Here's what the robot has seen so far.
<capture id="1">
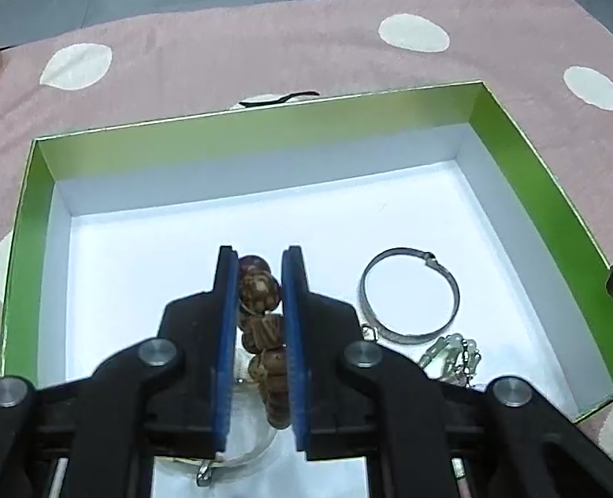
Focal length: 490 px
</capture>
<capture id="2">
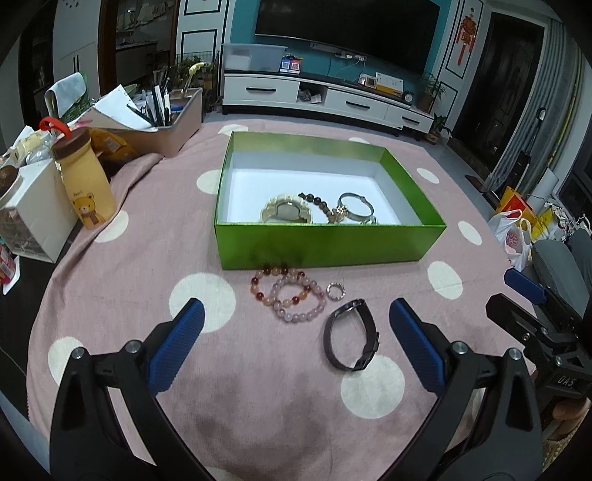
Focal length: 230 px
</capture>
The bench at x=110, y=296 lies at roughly 186mm from the camera.
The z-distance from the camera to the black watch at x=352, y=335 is 214mm.
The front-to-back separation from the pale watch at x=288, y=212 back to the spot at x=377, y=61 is 1320mm.
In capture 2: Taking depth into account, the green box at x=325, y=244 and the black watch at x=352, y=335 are 99mm apart.
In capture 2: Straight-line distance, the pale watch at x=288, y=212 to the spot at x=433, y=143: 2687mm.
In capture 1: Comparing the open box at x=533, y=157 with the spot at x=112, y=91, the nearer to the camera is the open box at x=533, y=157.
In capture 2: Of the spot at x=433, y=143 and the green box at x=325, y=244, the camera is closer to the green box at x=325, y=244.
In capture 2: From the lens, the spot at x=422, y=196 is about 291mm away.
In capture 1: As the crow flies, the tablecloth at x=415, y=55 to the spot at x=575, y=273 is 264mm.
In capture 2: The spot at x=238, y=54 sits 1281mm from the camera.
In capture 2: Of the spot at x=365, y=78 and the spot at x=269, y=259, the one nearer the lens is the spot at x=269, y=259.
